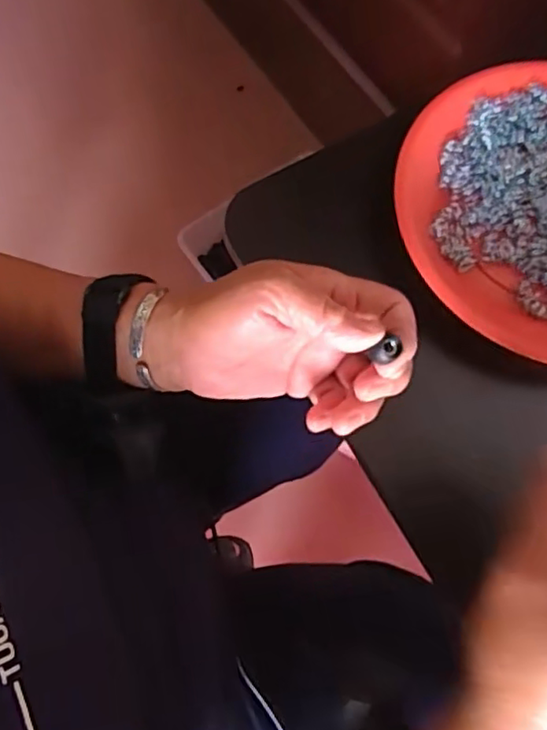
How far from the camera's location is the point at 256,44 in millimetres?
1670

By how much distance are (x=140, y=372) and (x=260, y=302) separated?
83mm

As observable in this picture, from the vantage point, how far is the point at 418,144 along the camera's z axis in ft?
1.299

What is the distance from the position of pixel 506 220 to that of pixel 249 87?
159.9 centimetres

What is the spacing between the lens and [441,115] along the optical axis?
15.83 inches

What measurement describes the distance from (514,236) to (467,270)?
3.8 cm

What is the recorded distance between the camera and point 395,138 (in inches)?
15.45

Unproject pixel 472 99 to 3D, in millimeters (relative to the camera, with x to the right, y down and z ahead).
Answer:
(122, -172, 407)

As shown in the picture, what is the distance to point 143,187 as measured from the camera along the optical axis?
7.013 feet

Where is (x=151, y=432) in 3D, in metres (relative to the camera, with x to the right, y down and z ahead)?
(-0.070, 0.035, 0.335)

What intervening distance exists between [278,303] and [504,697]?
0.176m

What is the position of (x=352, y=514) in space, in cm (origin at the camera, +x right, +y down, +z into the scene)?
(11.5, 23.9, 108.5)

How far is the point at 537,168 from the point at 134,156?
6.238ft

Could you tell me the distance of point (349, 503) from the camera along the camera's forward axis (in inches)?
42.96

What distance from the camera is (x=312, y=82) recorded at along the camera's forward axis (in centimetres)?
171.1

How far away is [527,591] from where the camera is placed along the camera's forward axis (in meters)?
0.257

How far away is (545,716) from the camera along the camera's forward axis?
0.246 meters
